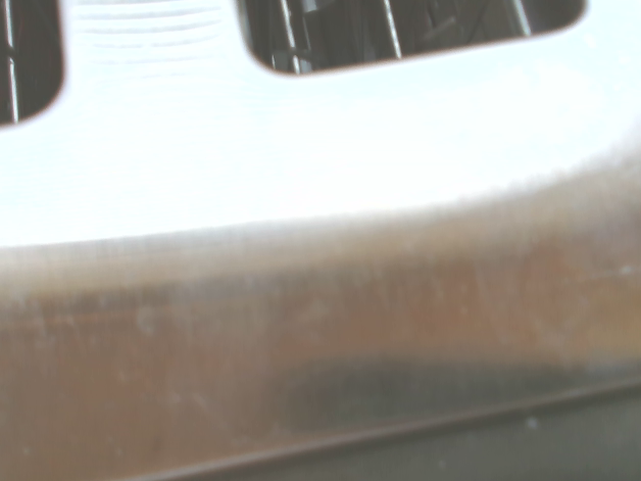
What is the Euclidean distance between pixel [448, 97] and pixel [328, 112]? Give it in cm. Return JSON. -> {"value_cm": 1.2}
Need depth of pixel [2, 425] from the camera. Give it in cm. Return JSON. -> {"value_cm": 5.5}
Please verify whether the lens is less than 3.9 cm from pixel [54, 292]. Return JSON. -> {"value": false}
